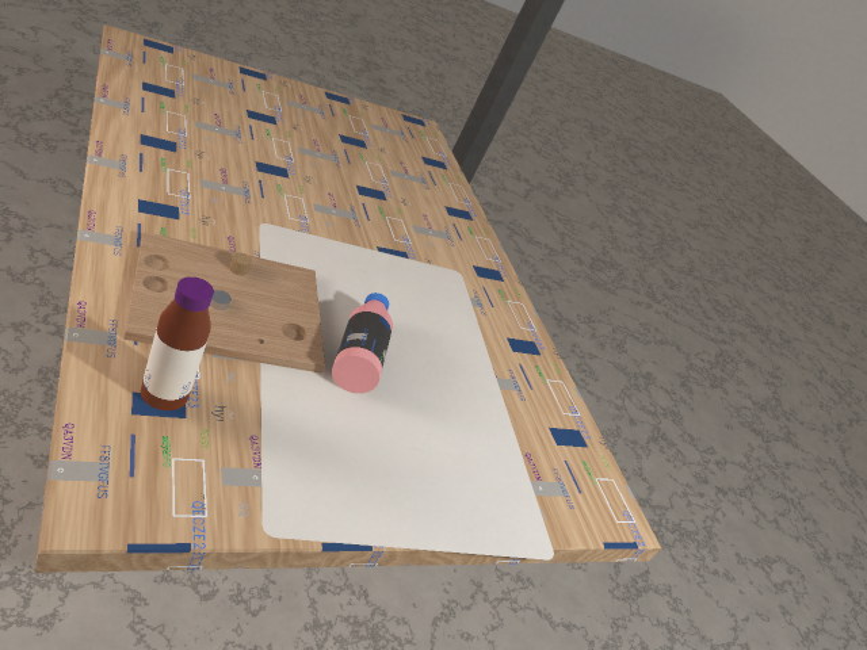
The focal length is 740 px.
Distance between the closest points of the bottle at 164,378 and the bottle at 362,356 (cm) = 14.8
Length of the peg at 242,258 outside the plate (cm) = 1.6
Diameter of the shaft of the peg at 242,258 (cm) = 2.2
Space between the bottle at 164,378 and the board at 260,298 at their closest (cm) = 4.1
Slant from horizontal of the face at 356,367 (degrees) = 90
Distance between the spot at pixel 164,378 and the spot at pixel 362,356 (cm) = 20.3
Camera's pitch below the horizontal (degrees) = 34
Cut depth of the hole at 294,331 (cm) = 0.9
